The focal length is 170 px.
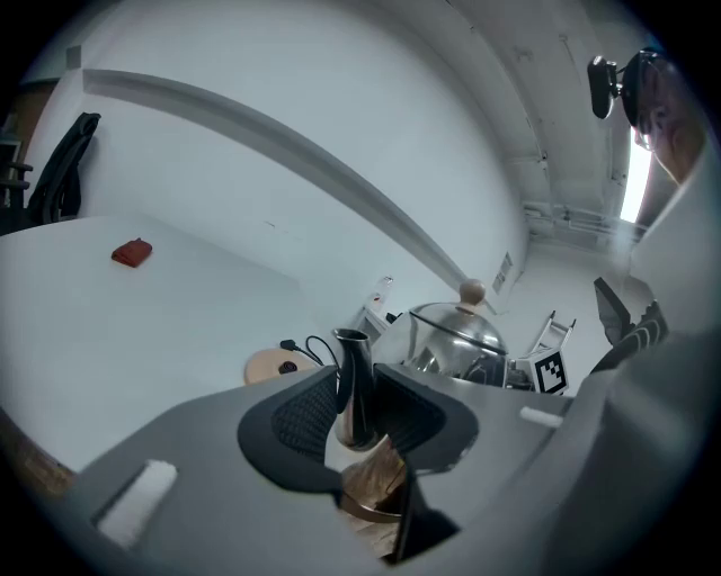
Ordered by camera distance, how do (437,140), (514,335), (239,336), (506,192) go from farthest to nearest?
(514,335)
(506,192)
(437,140)
(239,336)

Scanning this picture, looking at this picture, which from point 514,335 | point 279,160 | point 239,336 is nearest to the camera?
point 239,336

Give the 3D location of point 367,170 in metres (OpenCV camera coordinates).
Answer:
(0.047, -0.674, 0.863)

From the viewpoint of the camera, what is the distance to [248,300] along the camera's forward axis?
50.0cm

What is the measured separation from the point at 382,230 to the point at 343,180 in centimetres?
43.7

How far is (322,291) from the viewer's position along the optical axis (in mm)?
1178

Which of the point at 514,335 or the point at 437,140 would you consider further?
the point at 514,335

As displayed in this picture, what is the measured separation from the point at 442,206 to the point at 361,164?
2.359 ft

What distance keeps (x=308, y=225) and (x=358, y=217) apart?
0.340 m

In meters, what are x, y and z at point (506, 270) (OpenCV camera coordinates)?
(2.177, -0.250, 2.059)

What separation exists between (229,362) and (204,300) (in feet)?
0.747

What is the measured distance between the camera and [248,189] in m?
0.771

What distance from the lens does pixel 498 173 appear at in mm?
1370

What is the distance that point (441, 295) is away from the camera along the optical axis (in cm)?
173.2

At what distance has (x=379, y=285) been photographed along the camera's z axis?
4.433 feet

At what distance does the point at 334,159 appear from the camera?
79.2 cm

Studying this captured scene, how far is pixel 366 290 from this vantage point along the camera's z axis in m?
1.321

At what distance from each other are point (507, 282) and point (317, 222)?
2910 mm

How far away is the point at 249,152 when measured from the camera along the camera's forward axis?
27.27 inches

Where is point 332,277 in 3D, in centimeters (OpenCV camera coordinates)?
(-18.6, -7.0, 116.9)

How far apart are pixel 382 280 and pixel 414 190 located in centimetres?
70.5

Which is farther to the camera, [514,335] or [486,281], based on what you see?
[514,335]

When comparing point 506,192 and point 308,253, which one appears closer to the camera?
point 308,253
